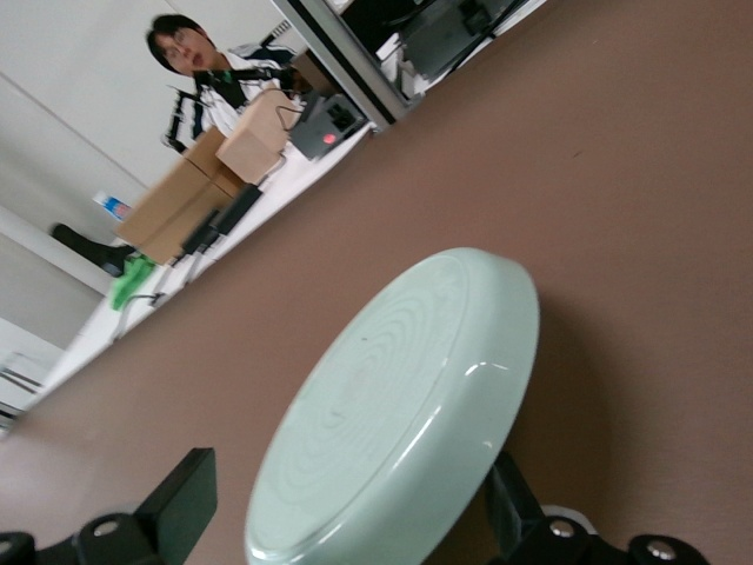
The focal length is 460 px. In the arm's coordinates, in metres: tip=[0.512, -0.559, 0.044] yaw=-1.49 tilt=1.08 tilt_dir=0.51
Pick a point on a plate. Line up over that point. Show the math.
Plate: pixel (400, 400)
Where the gripper would land: (354, 461)
Gap right in the image ≈ 0.020 m
Gap up in the image ≈ 0.017 m
Image right, in the arm's axes = (cos(yaw), sin(yaw)) = (cos(-1.49), sin(-1.49)) = (0.081, -0.997)
Image up, in the arm's axes = (-sin(yaw), cos(yaw)) = (0.997, 0.081)
Move = gap right · image right + gap up · image up = 0.020 · (0.081, -0.997) + 0.017 · (0.997, 0.081) = (0.019, -0.019) m
New position = tip + move = (0.512, -0.559) + (0.019, -0.019) = (0.531, -0.578) m
Distance to move = √(0.019² + (-0.019)²) = 0.027 m
Lined up already (within 0.02 m)? 0.027 ≥ 0.02, so no
